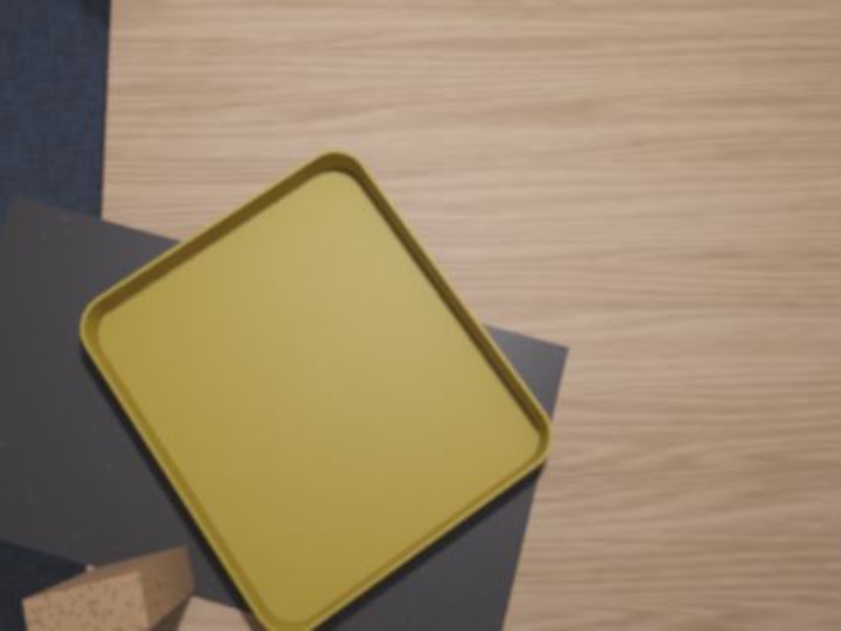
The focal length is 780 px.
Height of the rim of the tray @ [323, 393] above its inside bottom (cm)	3.8
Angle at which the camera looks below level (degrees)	79
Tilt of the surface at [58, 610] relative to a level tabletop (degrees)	0
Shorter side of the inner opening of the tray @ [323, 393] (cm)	29.1
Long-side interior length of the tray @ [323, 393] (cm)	33.3
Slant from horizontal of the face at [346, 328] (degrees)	0
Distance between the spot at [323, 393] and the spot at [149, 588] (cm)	23.0
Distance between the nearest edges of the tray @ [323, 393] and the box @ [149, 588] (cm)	2.8
